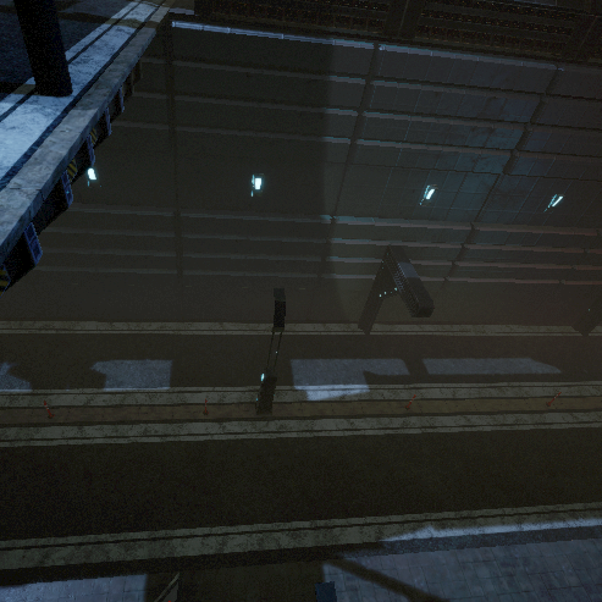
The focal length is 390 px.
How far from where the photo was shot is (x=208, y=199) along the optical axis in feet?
45.8

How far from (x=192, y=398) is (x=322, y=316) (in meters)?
7.37

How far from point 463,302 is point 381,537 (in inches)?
458

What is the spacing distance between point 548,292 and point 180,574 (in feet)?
64.6

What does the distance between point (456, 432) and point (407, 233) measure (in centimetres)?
819

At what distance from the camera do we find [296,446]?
14.8 meters

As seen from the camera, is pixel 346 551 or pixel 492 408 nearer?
pixel 346 551

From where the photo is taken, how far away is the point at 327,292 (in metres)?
18.2

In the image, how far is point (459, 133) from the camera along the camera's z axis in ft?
44.3

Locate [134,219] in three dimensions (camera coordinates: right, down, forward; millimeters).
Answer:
(-6139, -3030, 13796)

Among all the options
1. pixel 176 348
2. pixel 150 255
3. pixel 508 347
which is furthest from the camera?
pixel 508 347

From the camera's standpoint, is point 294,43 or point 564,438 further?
point 564,438

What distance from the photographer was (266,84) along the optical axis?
11.4 meters

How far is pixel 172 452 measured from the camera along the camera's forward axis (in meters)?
13.7

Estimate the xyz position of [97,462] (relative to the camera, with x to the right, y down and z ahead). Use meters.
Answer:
(-6.93, 5.42, 13.03)

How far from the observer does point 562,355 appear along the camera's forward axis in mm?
20713

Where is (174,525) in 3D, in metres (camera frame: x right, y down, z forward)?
(-3.96, 6.90, 12.20)

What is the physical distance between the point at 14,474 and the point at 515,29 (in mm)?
21031

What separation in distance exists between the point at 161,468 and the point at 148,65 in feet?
41.7

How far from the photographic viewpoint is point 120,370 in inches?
615

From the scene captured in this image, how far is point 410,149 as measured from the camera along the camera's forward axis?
44.7 feet

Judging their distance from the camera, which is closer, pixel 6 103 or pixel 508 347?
pixel 6 103

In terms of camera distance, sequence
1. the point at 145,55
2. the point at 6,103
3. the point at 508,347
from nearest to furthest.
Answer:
the point at 6,103 < the point at 145,55 < the point at 508,347
